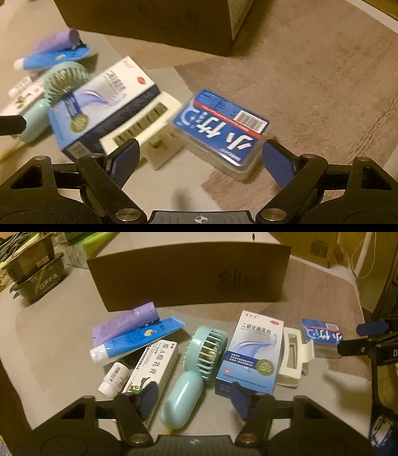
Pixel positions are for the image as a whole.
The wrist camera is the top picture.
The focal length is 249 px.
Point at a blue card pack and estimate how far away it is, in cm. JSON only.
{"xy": [221, 129], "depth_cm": 20.6}
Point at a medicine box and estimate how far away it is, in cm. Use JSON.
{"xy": [105, 106], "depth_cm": 23.2}
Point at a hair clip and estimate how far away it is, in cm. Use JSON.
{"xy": [145, 123], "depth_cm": 23.1}
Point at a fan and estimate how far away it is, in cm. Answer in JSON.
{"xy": [59, 90], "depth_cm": 25.1}
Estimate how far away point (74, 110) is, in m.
0.235
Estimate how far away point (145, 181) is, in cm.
21.7
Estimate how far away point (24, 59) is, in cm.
31.8
